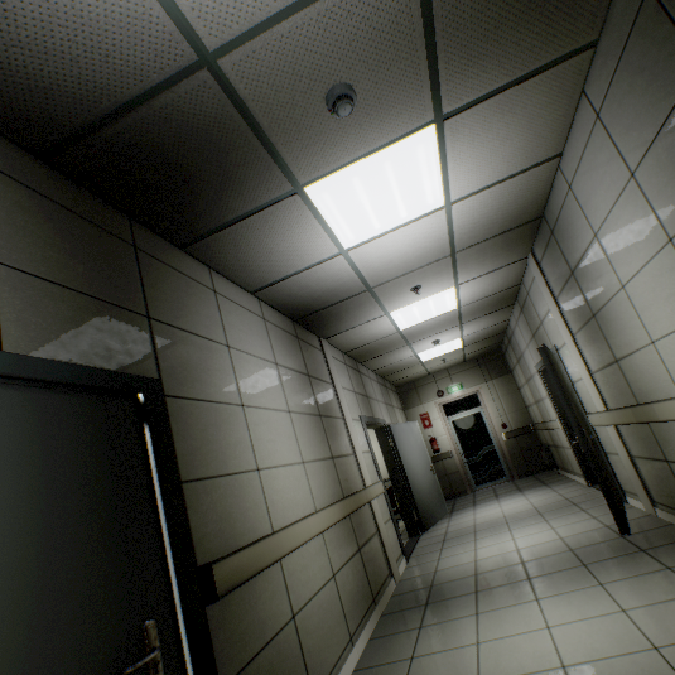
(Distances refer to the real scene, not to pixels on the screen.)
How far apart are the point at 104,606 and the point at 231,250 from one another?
2.45 metres

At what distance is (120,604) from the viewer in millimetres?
1551

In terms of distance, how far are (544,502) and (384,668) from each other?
4663mm

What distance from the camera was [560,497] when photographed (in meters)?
6.28

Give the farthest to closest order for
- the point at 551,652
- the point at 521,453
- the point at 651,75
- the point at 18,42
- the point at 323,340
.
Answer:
the point at 521,453 > the point at 323,340 > the point at 551,652 > the point at 651,75 > the point at 18,42

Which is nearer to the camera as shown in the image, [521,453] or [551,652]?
[551,652]

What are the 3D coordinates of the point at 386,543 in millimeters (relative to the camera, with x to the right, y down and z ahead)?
(624, 2592, 4886)

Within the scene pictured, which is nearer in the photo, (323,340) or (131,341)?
(131,341)

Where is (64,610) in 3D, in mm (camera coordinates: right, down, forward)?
(-929, 935, 1372)

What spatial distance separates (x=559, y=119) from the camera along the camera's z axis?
116 inches

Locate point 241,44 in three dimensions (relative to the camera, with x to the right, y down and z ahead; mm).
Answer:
(-422, -1302, 1924)

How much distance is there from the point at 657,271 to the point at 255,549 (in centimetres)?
314

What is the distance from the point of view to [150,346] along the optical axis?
236 cm

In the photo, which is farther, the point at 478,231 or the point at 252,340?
the point at 478,231

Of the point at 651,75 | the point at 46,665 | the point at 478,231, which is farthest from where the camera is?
the point at 478,231

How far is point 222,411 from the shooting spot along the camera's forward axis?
276cm

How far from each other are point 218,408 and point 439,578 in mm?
3391

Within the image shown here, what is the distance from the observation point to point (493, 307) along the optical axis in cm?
684

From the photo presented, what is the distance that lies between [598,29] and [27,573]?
369 centimetres

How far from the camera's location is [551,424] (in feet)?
24.3

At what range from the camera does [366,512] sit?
4713mm

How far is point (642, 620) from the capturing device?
2310 mm

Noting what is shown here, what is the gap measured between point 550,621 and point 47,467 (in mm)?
3210
